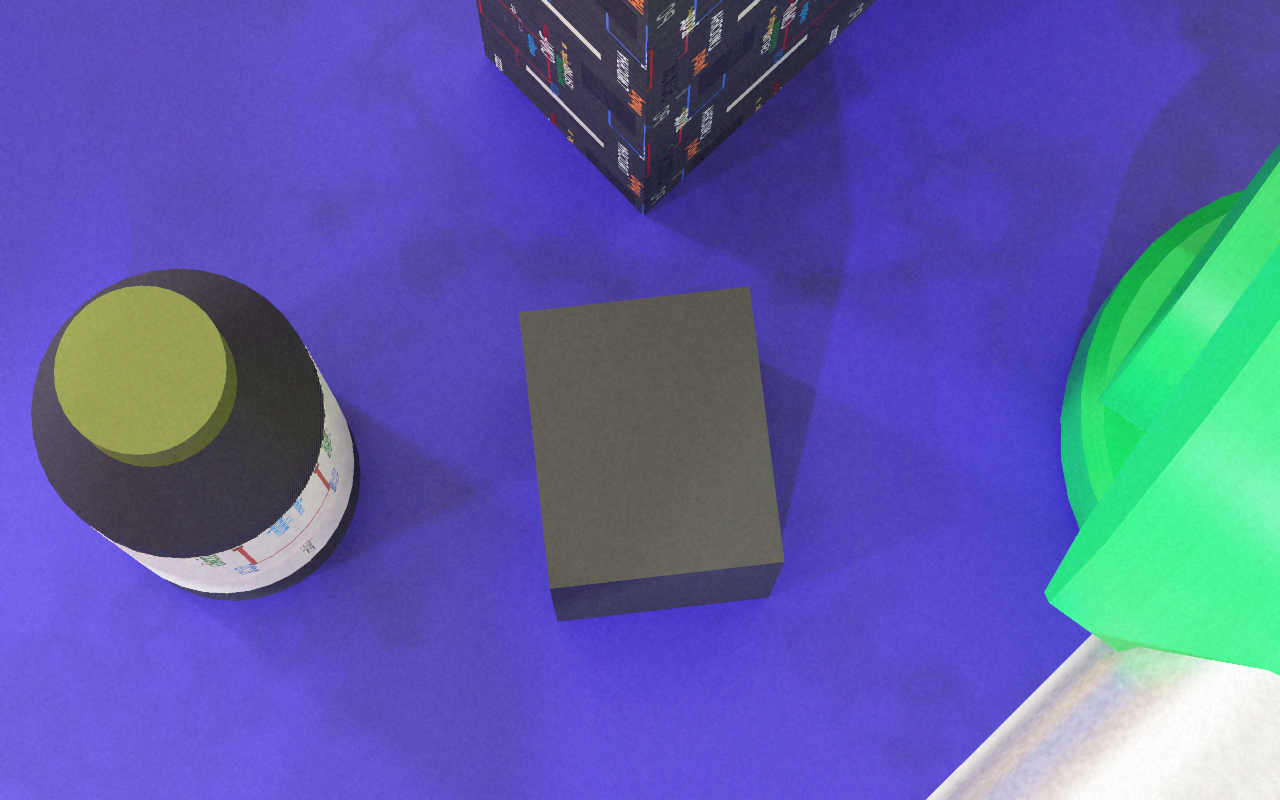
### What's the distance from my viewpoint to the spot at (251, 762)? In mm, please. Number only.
579

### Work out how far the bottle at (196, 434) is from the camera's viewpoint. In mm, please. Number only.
472

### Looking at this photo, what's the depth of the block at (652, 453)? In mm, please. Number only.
531

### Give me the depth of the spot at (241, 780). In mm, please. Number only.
578

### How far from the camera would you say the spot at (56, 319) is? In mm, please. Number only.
597

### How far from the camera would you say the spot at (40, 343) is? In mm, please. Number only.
596

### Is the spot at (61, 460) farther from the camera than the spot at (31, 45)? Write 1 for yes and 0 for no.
0

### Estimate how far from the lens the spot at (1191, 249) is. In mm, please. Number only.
565

